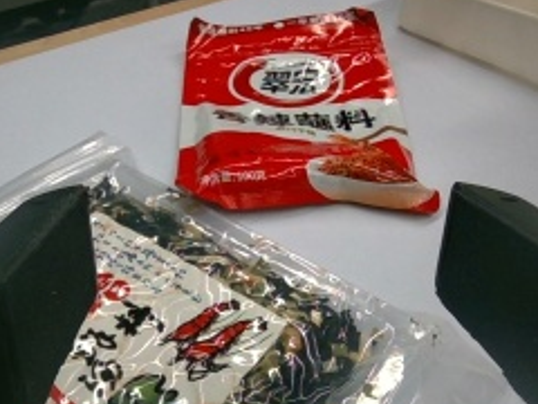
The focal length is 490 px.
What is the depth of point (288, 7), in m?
0.50
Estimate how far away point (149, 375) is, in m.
0.19
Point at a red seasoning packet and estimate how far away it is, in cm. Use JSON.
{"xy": [294, 140], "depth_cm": 30.1}
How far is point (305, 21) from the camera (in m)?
0.40
